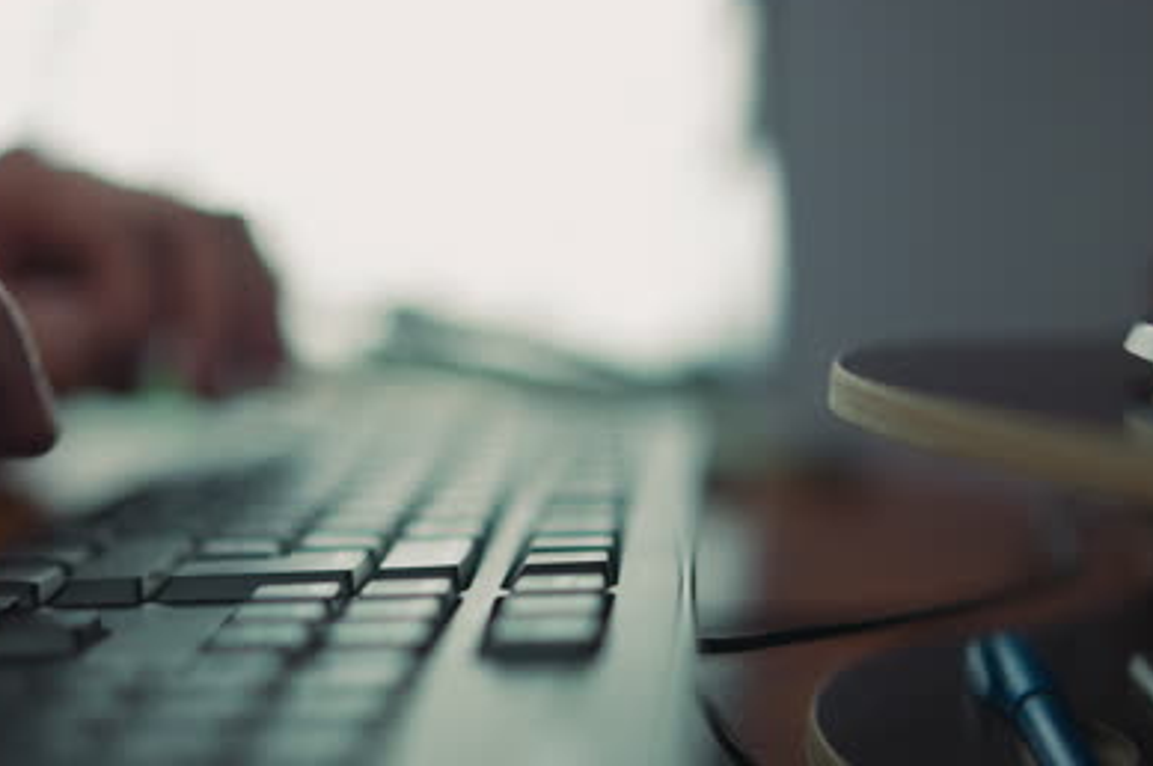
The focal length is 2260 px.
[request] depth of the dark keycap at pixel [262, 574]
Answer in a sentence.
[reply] That's 38.4 centimeters.
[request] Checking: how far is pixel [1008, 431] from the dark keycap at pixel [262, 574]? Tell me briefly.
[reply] Estimated: 12.7 centimeters.
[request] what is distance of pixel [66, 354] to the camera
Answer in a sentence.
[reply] The depth is 57.4 centimeters.
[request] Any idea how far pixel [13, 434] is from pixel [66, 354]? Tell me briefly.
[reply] roughly 16.6 centimeters
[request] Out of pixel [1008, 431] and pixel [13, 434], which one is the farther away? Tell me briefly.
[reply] Looks like pixel [13, 434].
